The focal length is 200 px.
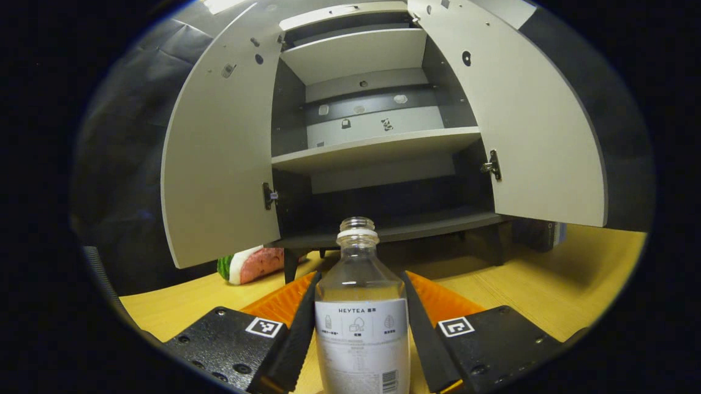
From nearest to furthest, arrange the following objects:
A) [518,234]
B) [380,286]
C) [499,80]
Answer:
[380,286]
[499,80]
[518,234]

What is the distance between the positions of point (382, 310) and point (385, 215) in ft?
1.67

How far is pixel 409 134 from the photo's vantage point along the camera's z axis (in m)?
0.33

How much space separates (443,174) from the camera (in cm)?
53.7

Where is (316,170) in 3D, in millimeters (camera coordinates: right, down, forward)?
(-96, -84, 540)

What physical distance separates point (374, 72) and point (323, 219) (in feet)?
2.16

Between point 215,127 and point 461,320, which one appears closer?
point 461,320

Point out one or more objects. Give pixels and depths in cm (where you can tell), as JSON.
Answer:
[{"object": "toy watermelon slice", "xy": [252, 264], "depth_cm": 42.5}, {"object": "clear bottle", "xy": [361, 311]}, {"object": "cabinet shelves", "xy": [374, 149], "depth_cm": 38.9}]

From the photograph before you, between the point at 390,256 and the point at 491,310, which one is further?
the point at 390,256

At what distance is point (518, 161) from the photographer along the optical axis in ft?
0.68

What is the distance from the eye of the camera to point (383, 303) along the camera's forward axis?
0.292 feet

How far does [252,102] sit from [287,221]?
1.031 feet

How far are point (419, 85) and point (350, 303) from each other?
2.456ft

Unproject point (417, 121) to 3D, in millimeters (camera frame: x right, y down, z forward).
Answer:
(221, -286, 580)

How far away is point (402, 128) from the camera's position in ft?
1.95

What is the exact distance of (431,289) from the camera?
0.11 metres

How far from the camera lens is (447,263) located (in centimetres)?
38.6

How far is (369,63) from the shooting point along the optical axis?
566 millimetres
